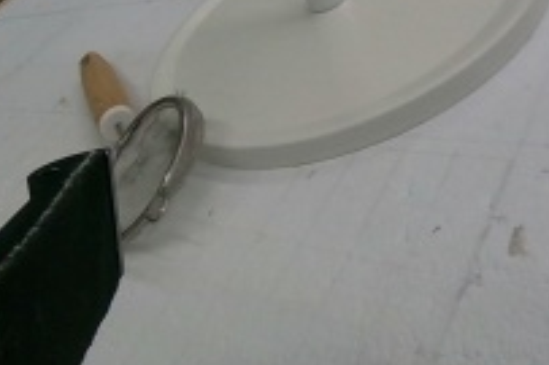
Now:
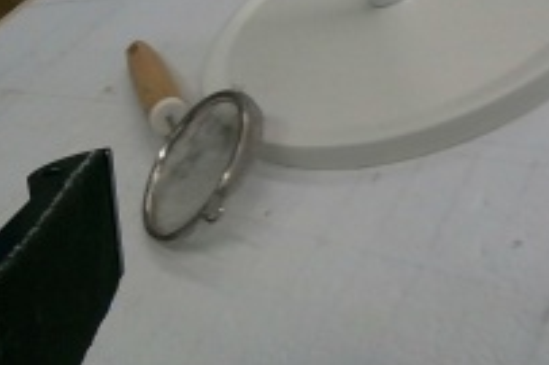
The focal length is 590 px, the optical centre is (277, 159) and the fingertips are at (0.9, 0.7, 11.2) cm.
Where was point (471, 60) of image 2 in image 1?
[399, 60]
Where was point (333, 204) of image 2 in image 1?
[271, 200]
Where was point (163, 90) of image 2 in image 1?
[112, 99]
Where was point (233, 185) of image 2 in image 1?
[175, 186]
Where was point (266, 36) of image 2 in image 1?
[212, 43]
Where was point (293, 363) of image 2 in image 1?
[230, 352]
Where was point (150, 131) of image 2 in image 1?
[100, 139]
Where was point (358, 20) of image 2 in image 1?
[298, 25]
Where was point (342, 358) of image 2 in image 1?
[275, 344]
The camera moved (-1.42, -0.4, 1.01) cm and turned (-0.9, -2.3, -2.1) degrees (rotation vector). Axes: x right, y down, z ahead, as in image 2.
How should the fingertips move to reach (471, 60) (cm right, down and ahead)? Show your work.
Same point in image 1: (399, 60)
Lens distortion: small
With the camera's turn undone = (399, 60) rotated by (0.9, 2.3, 2.1) degrees = (428, 55)
Disparity in x = 428 - 471 = -43 px
Pixels from centre = 428 - 277 = 151 px
Depth = (focal length × move right - pixels from centre × move ahead) / disparity = (590 × (-1.42) - 151 × 1.01) / (-43) = (-837.8 - 152.51) / (-43) = -990.31 / (-43) = 23.0 cm
Right of the camera = (x - centre x) × depth / focal length = (471 - 277) × 23.0 / 590 = 7.6 cm
Down from the camera = (y - centre y) × depth / focal length = (60 - 159) × 23.0 / 590 = -3.9 cm
Offset = (right, down, depth) - fingertips = (7.6, -3.9, 23.0) - (0.9, 0.7, 11.2) = (6.7, -4.6, 11.8) cm
Would closing now pinch that exact spot? no
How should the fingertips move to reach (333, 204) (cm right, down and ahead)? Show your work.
Same point in image 1: (271, 200)
Lens distortion: small
With the camera's turn undone = (271, 200) rotated by (0.9, 2.3, 2.1) degrees = (293, 191)
Disparity in x = 293 - 333 = -40 px
Pixels from centre = 293 - 277 = 16 px
Depth = (focal length × move right - pixels from centre × move ahead) / disparity = (590 × (-1.42) - 16 × 1.01) / (-40) = (-837.8 - 16.16) / (-40) = -853.96 / (-40) = 21.3 cm
Right of the camera = (x - centre x) × depth / focal length = (333 - 277) × 21.3 / 590 = 2.0 cm
Down from the camera = (y - centre y) × depth / focal length = (204 - 159) × 21.3 / 590 = 1.6 cm
Offset = (right, down, depth) - fingertips = (2.0, 1.6, 21.3) - (0.9, 0.7, 11.2) = (1.1, 0.9, 10.1) cm
Would closing now pinch that exact spot? no
